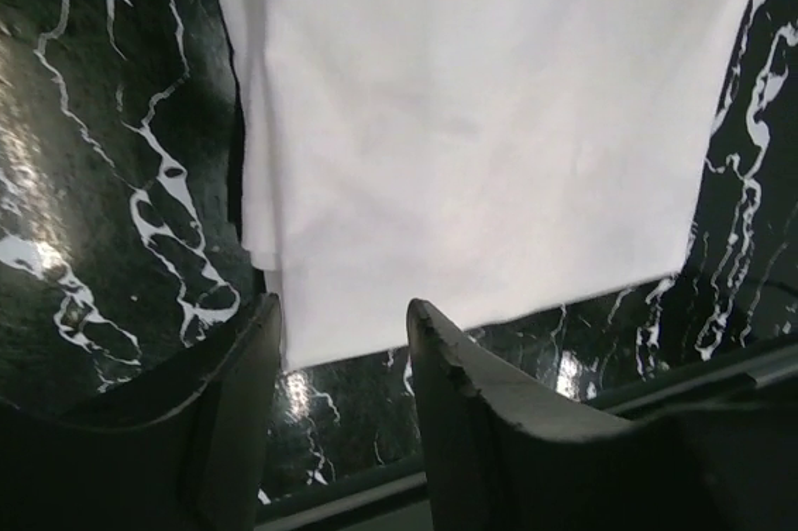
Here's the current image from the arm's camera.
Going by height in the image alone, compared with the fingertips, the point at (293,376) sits lower.
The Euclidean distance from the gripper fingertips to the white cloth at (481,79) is 11.6cm.
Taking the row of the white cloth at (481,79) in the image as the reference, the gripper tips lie below it.
